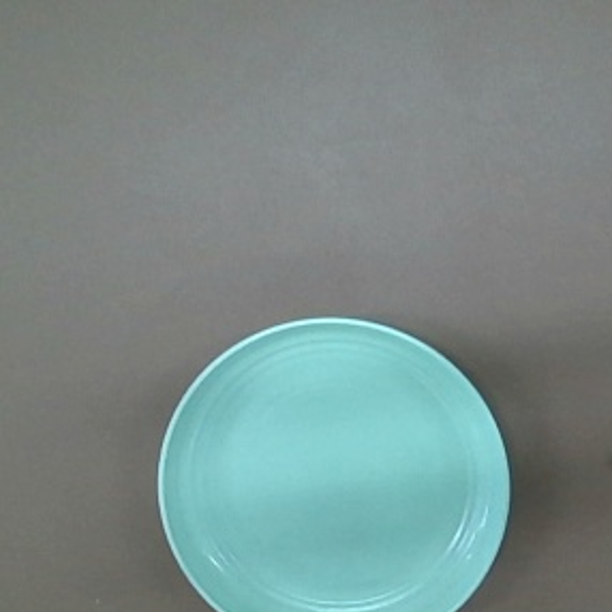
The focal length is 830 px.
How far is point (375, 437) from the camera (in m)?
0.482
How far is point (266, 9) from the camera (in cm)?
44.0
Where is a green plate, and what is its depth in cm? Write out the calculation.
Location: (337, 469)
Edge pixels: (159, 486), (508, 486)
Size in the image = 508 - 159 = 349 px
True size ≈ 19.6 cm
Distance = focal length × true size / size in the image = 830 × 19.6 / 349 = 46.6 cm
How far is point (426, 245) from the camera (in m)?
0.464
